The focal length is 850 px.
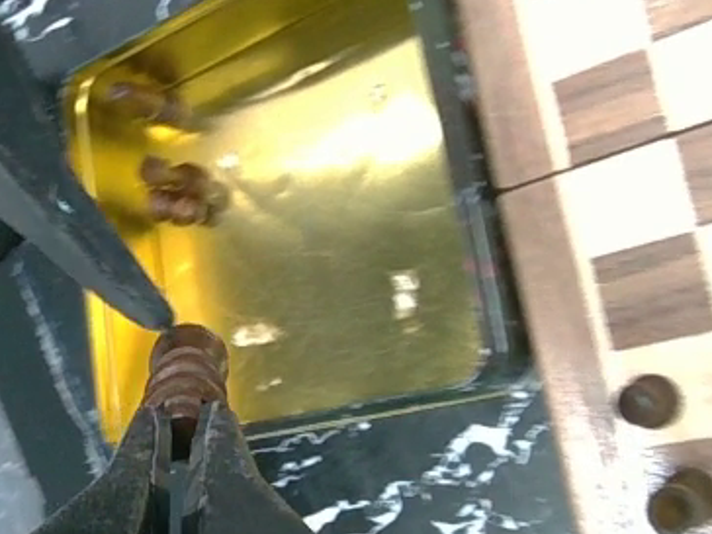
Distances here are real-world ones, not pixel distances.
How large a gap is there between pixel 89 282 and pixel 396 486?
18.7 cm

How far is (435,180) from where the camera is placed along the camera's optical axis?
12.91 inches

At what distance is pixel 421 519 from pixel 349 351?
0.07 m

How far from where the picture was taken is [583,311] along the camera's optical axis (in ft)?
0.90

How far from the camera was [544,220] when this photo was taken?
0.930 feet

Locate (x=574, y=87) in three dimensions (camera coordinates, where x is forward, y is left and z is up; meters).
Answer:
(0.284, -0.067, 0.056)

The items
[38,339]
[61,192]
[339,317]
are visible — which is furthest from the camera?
[38,339]

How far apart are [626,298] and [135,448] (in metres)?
0.19

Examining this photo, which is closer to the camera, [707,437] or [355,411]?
[707,437]

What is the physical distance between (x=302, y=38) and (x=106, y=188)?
0.11 metres

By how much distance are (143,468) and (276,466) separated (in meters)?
0.26

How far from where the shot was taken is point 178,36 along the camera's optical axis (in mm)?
355

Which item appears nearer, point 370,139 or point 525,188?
point 525,188

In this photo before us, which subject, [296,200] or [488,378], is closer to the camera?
[488,378]

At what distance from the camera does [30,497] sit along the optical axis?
429mm

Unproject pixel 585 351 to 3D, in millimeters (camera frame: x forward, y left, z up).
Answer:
(273, -69, -26)

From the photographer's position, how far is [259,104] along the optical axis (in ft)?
1.23

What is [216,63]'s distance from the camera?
1.266ft

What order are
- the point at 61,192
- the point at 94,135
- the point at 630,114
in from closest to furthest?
the point at 61,192
the point at 630,114
the point at 94,135

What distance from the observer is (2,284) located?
0.46 meters

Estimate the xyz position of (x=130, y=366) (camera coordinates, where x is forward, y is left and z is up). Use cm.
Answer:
(34.7, 9.6, -4.2)

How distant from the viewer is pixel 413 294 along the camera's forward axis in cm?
32.7

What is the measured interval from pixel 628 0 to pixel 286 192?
0.15 m
